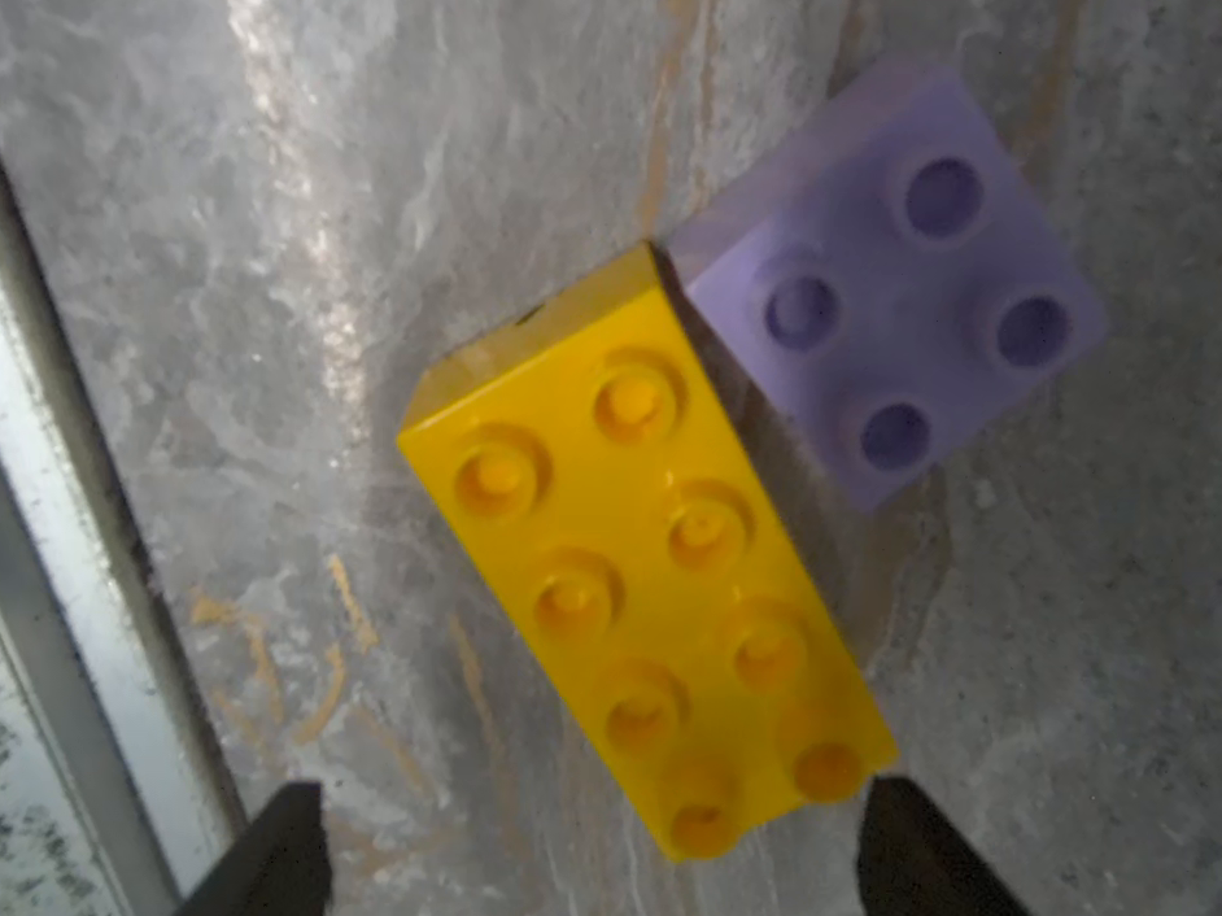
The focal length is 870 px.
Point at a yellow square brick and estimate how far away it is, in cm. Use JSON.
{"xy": [568, 443], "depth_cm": 9.2}
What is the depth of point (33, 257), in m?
0.109
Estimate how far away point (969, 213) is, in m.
0.086
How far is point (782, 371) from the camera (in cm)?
9.0
